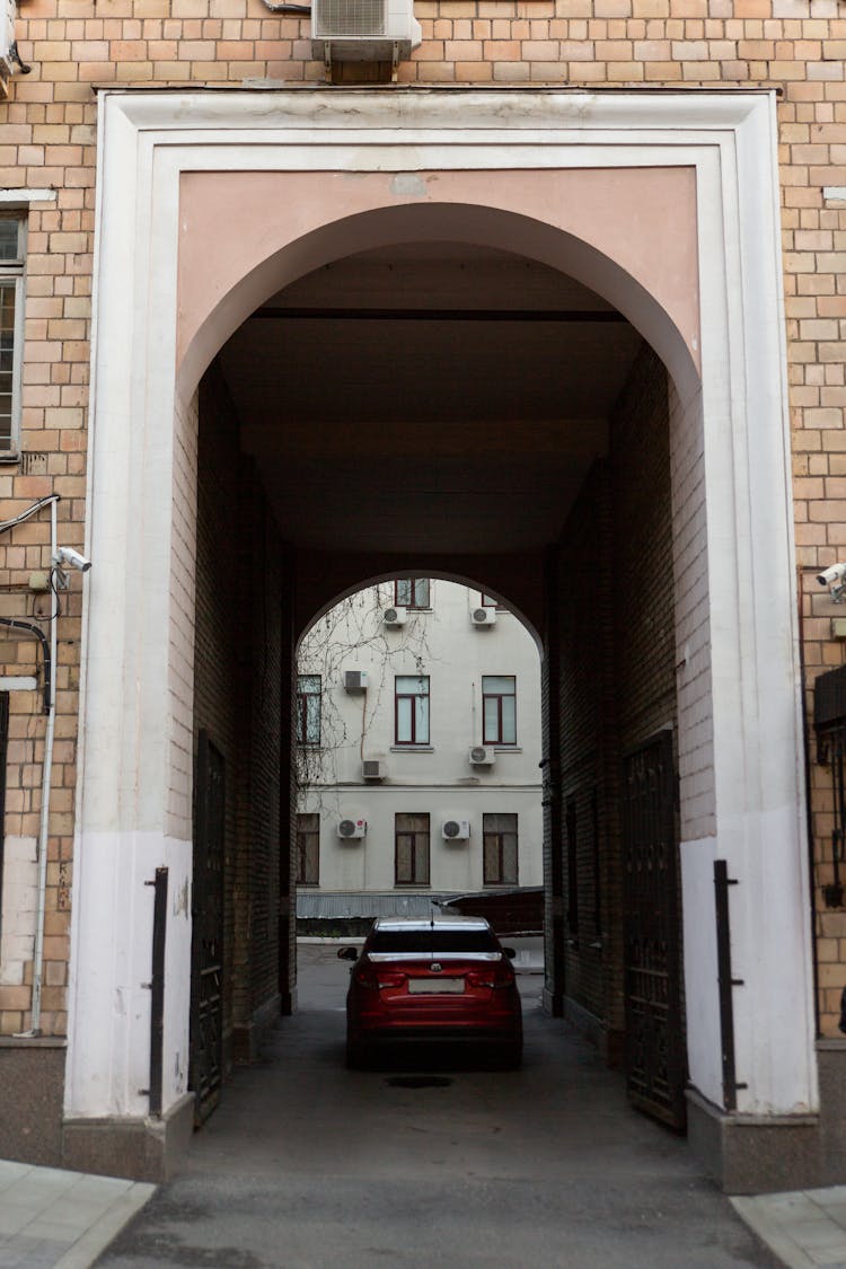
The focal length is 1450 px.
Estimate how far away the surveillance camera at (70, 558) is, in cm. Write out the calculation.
Edges: (54, 555), (91, 564)
Actual size: about 21.7 cm
Size in pixels = sqrt((91 - 54)^2 + (564 - 555)^2) = 38 px
Depth = focal length * actual size / size in pixels = 1450 * 21.7 / 38 = 828.0 cm
